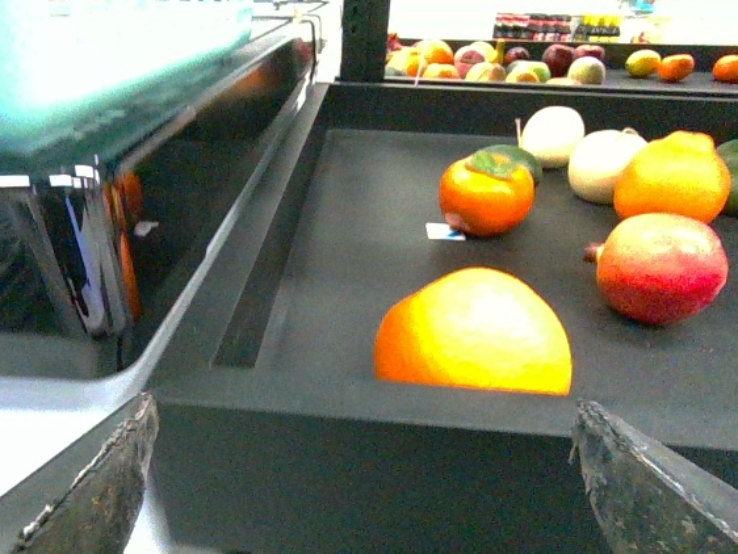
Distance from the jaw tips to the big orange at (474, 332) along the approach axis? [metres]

0.104 metres

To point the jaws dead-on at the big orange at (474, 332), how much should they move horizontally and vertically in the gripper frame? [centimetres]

right: 5.7 centimetres and down: 4.9 centimetres

